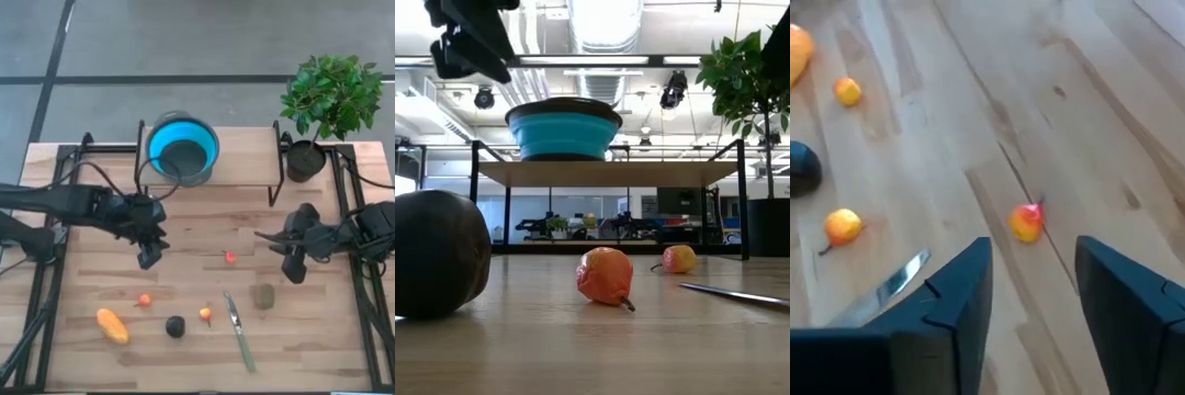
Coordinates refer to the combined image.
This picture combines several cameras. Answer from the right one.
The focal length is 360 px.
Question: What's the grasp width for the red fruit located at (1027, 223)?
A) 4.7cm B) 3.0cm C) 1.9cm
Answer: B)

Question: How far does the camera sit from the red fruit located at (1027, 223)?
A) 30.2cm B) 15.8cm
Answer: A)

